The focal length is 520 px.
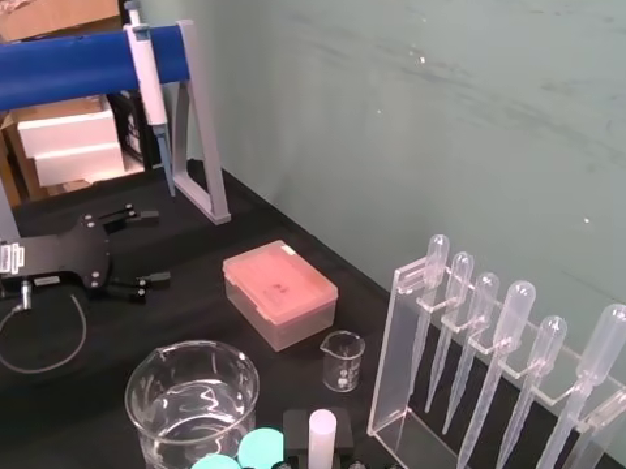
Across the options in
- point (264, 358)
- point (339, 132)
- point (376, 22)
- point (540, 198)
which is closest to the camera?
point (264, 358)

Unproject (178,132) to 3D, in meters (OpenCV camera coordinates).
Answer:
(-0.216, -0.163, 0.811)

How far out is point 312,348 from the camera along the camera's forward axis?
565mm

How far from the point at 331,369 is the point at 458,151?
48.0 cm

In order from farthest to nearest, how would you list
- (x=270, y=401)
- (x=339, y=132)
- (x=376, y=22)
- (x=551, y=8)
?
1. (x=339, y=132)
2. (x=376, y=22)
3. (x=551, y=8)
4. (x=270, y=401)

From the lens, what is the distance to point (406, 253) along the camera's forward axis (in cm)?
102.7

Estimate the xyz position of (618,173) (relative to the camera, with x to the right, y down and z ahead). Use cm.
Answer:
(37.5, -7.4, 64.9)

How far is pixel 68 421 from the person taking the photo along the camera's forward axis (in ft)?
1.53

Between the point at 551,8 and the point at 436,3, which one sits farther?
the point at 436,3

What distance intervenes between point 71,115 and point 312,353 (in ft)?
5.06

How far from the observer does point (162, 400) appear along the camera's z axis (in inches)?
15.65

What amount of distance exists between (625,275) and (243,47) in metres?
0.99

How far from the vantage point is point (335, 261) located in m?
0.70

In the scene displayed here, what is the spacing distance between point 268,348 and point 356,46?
62.9cm

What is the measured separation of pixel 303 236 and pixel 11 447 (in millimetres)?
445

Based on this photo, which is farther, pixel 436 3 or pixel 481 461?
pixel 436 3

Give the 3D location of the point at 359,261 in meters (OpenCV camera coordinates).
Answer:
(0.103, 0.061, 1.167)

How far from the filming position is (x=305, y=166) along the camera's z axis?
1224mm

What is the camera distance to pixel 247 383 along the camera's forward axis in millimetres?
385

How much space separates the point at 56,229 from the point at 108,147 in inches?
44.45

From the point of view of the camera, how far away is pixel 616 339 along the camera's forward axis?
26.7 centimetres

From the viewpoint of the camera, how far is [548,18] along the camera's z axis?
66.0 centimetres

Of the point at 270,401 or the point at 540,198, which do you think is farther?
the point at 540,198
